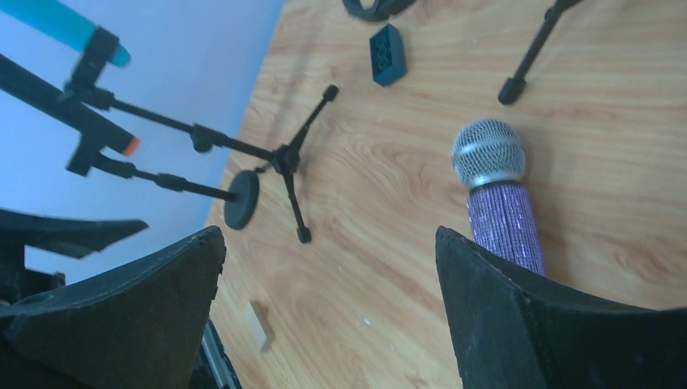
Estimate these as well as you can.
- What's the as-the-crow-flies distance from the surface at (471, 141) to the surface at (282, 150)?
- 28.9 cm
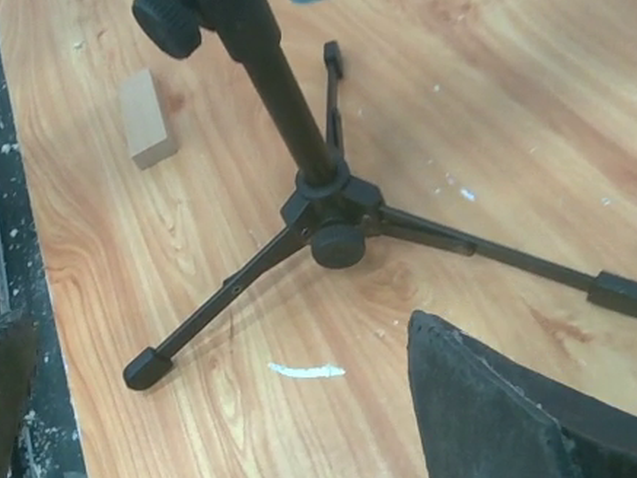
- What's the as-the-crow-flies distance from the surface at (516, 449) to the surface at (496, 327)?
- 16.7 cm
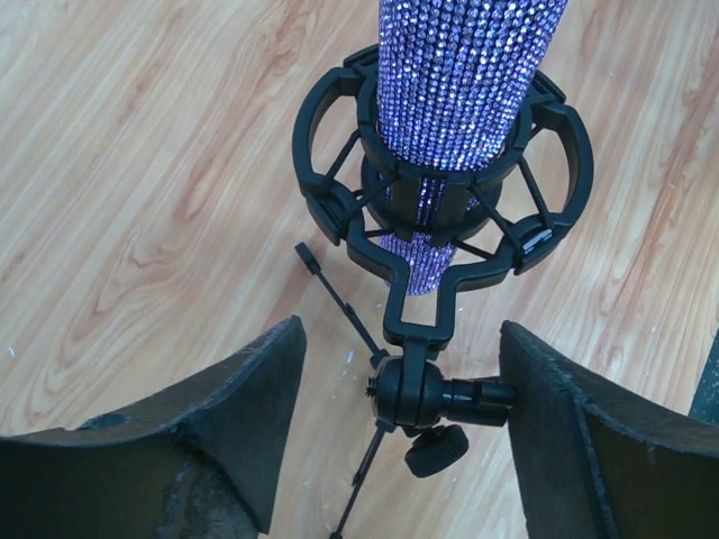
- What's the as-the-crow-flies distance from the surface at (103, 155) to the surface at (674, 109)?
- 41.8 cm
